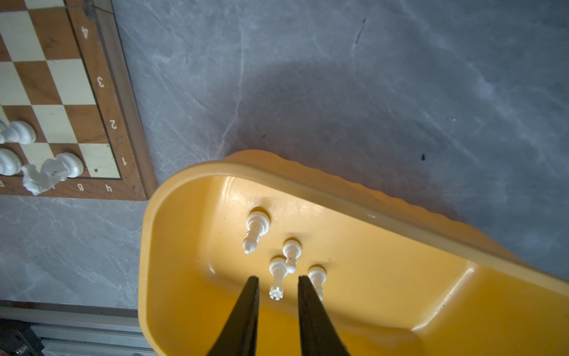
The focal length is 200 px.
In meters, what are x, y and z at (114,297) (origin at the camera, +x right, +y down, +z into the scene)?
(-0.189, 0.136, 0.232)

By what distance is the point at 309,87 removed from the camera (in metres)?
0.131

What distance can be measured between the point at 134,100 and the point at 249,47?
0.301ft

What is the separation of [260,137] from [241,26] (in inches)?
2.57

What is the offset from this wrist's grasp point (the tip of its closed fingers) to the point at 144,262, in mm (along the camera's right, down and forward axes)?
(-72, -4, 15)

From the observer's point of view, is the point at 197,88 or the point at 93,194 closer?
the point at 197,88

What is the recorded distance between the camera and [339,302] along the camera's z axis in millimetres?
189

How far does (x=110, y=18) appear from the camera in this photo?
12.5cm

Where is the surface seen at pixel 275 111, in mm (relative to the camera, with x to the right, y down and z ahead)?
(-2, -40, 138)

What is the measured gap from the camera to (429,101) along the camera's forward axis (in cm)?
12.6

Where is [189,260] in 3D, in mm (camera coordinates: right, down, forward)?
(-73, 69, 166)

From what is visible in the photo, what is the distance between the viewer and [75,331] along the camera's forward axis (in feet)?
0.893

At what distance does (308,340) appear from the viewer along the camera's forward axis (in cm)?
6.4

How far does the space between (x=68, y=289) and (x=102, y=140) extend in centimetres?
21.7

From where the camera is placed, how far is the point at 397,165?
5.59 inches

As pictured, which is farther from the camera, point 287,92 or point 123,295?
point 123,295

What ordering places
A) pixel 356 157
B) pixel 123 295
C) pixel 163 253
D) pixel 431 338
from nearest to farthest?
pixel 163 253
pixel 356 157
pixel 431 338
pixel 123 295

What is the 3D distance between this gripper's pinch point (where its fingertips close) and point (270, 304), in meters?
0.124

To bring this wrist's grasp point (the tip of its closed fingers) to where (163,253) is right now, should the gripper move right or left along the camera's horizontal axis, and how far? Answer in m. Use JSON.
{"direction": "left", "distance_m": 0.068}

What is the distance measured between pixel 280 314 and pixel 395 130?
0.606 ft

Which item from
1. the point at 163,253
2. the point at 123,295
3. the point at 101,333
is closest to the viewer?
the point at 163,253

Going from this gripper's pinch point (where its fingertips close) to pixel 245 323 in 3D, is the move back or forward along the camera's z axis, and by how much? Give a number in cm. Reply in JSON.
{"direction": "back", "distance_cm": 2.9}

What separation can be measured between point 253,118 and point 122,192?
11.9cm

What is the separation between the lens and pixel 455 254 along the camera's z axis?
0.087 metres

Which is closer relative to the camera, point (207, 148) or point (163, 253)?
point (163, 253)

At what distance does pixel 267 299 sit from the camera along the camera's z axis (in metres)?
0.196
